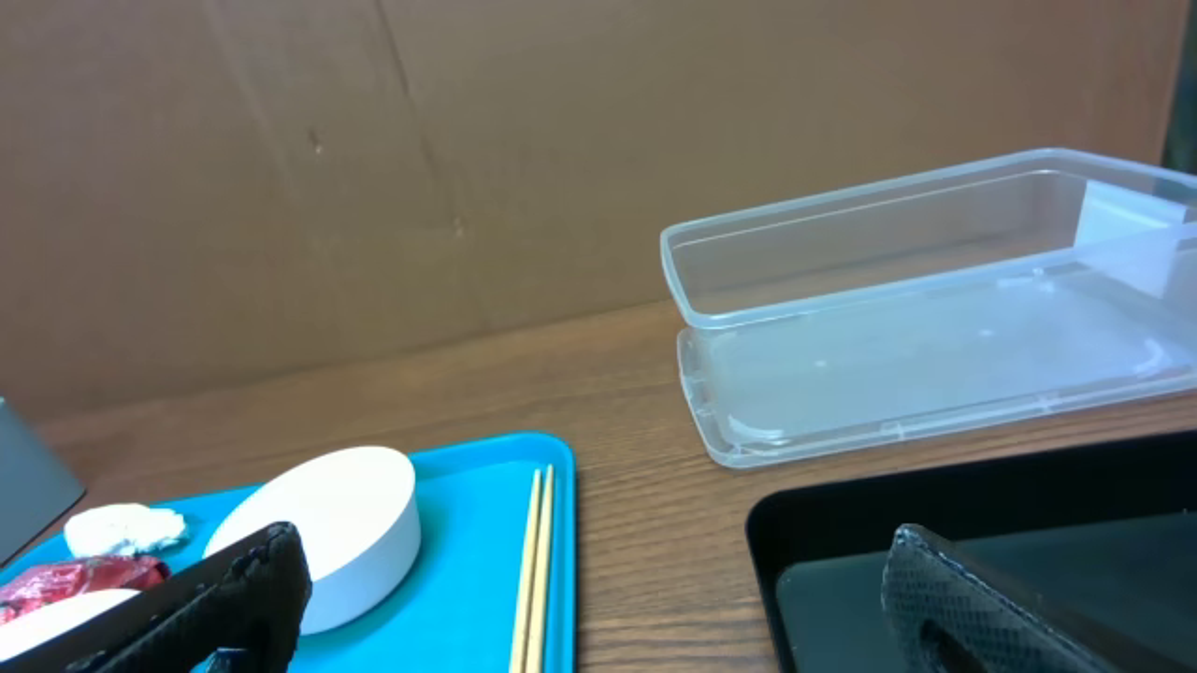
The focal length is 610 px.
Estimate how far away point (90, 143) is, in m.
0.563
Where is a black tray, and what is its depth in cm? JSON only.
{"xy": [1124, 483], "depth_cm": 28.0}
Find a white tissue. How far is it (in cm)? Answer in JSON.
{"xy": [126, 529], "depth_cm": 41.7}
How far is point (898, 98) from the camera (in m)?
0.550
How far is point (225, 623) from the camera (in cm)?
7.5
